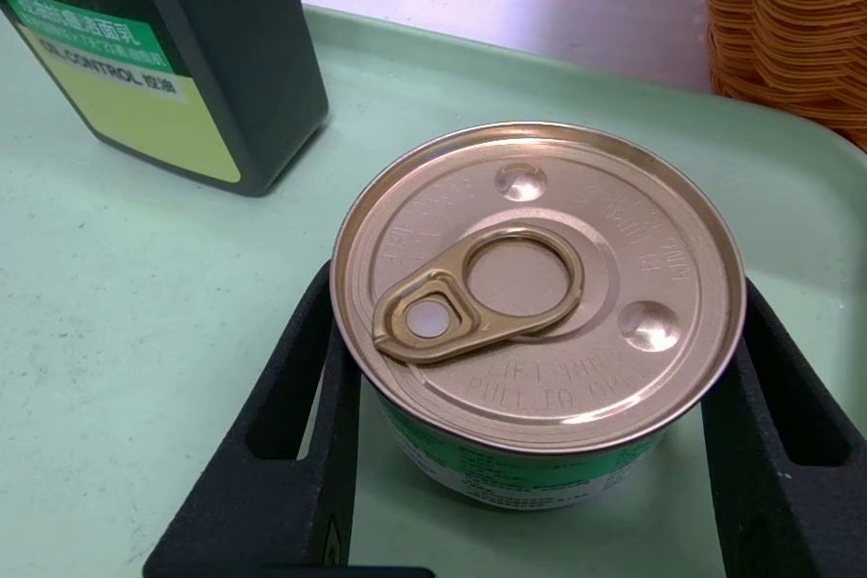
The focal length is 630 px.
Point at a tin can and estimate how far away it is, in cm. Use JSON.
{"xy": [536, 270], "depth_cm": 11.4}
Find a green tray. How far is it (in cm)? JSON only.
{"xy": [77, 321], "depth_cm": 15.8}
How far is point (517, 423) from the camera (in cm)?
9.9
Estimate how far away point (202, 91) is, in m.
0.15
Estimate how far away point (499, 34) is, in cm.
21.8
